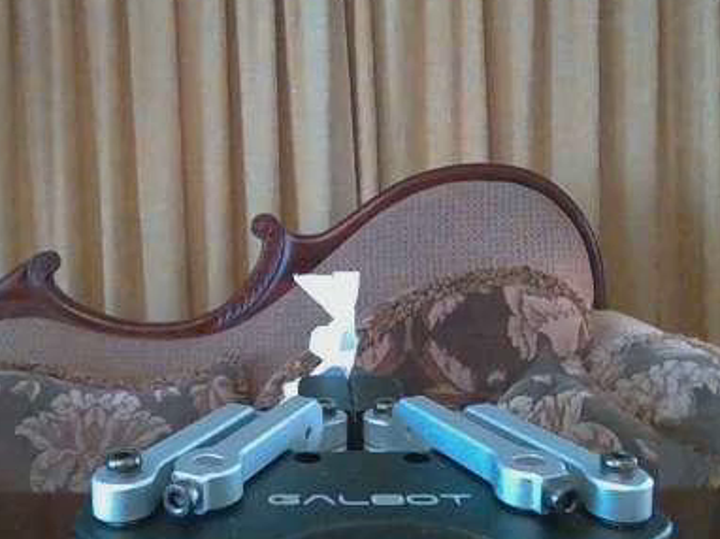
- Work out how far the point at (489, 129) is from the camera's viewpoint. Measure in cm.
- Approximately 230.5cm
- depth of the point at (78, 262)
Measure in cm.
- Approximately 230.7cm
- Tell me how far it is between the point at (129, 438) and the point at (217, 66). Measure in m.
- Approximately 1.200m
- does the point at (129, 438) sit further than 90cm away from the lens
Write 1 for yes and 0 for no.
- 1
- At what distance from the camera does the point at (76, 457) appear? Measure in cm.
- Approximately 151.9cm
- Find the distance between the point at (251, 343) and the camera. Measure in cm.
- Approximately 176.7cm
